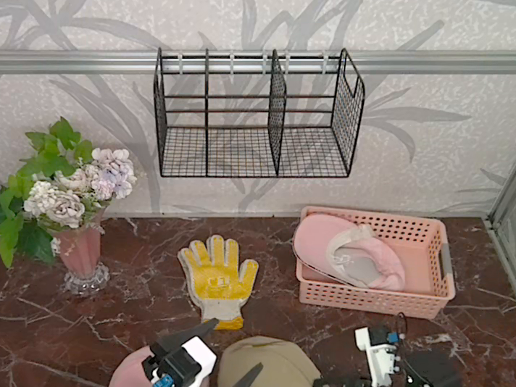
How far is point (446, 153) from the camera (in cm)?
115.2
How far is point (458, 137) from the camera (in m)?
1.120
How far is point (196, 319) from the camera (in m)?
1.056
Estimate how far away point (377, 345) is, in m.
0.783
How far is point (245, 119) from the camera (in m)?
1.083
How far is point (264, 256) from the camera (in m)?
1.163
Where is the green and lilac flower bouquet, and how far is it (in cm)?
(59, 197), 84.3 cm
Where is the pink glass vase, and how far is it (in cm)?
(80, 248), 98.9 cm
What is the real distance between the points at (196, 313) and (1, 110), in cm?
56.0
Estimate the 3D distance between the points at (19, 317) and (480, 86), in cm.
101.0
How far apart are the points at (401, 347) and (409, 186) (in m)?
0.557
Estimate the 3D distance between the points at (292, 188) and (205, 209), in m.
0.208
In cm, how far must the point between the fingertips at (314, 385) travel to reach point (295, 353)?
5.9
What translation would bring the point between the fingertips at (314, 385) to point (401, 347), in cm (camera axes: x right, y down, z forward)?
11.7, -6.9, -6.1
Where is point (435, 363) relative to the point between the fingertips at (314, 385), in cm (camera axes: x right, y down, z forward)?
12.8, -6.4, -15.8
